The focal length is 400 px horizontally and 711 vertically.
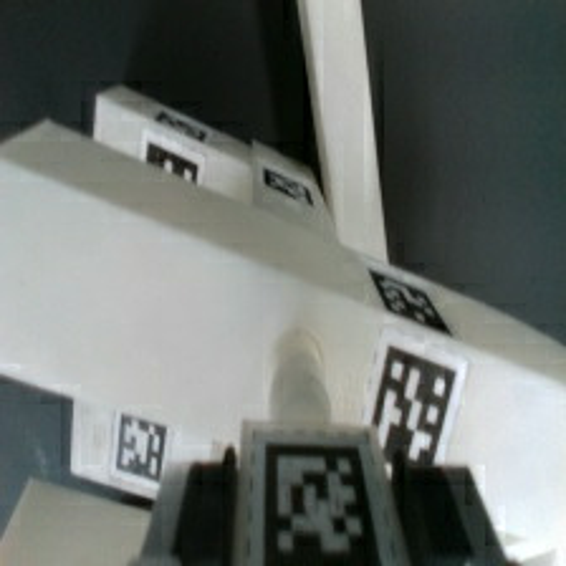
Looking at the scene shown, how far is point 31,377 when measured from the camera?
9.5 centimetres

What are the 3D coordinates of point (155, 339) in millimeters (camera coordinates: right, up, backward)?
(-32, -8, -96)

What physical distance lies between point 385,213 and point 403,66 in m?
0.040

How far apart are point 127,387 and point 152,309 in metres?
0.013

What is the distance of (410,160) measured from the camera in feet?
0.639

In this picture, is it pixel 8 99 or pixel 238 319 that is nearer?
pixel 238 319

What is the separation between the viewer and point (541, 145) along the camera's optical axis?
199 mm

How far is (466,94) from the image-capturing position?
191mm

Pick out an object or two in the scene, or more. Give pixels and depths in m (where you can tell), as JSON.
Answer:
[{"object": "broad white slab", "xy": [178, 279], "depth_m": 0.094}, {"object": "short white tagged post", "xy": [309, 476]}, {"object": "narrow white bar", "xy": [342, 114], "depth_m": 0.159}]

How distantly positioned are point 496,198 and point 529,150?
0.065 ft

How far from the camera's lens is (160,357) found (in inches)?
3.82

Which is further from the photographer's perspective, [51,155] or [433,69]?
[433,69]

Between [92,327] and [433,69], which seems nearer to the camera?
[92,327]

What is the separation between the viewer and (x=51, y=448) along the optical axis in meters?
0.208

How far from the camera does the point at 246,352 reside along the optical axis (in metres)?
0.099

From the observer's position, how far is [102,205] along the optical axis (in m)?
0.090

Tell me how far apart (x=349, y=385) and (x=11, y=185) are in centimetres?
8.2

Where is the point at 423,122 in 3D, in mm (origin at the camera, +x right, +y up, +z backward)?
(65, 42, -192)
